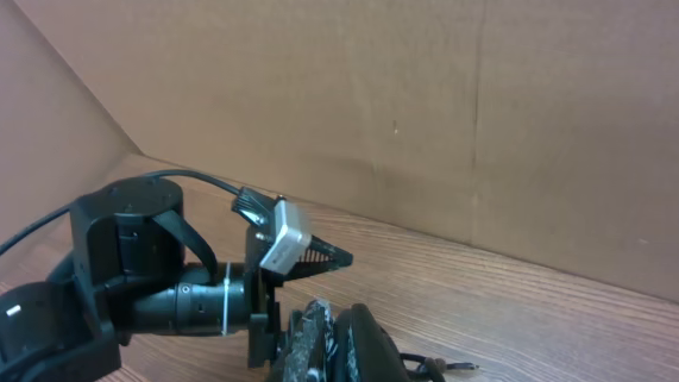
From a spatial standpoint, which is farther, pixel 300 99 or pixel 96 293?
pixel 300 99

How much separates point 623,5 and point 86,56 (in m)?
0.823

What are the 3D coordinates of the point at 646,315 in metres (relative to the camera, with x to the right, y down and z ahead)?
(0.392, 0.159, 0.485)

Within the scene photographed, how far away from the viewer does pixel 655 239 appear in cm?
42.5

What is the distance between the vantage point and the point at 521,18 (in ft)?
1.013

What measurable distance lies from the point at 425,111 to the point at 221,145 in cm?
44.4

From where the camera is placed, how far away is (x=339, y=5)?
37.9 centimetres

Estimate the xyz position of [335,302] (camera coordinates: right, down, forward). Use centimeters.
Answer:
(-0.5, 17.3, 60.4)

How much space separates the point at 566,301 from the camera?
52.0cm

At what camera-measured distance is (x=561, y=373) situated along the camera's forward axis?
471 millimetres

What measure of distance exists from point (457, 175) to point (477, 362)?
0.803 feet

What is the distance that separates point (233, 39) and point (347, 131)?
189 millimetres

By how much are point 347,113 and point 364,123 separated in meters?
0.025

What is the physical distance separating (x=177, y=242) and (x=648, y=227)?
479 mm

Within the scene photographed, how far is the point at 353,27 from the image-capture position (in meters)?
0.392

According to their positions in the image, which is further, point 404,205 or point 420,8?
point 404,205

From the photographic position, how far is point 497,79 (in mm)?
362

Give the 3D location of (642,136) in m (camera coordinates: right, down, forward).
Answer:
(0.274, -0.049, 0.339)

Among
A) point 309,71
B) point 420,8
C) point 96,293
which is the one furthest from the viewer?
point 309,71

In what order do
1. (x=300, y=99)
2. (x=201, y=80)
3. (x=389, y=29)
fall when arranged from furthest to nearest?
(x=201, y=80)
(x=300, y=99)
(x=389, y=29)

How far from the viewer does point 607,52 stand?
11.76 inches

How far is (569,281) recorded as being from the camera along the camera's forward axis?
535 millimetres

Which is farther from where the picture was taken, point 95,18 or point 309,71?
point 95,18
